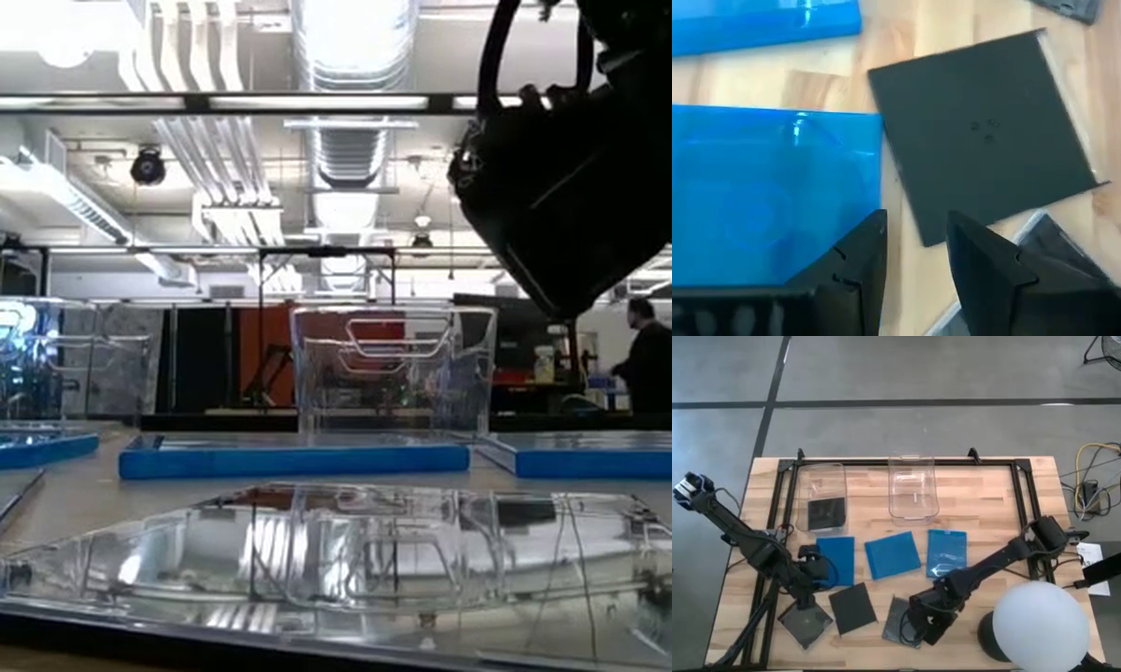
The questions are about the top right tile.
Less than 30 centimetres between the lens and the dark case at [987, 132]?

yes

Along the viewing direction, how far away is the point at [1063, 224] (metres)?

0.231 metres

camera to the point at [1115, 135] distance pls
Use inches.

10.0 inches

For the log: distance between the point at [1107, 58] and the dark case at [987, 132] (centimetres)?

13.7 centimetres

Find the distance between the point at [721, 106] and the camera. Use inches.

7.8 inches

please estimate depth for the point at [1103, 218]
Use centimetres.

23.8 centimetres

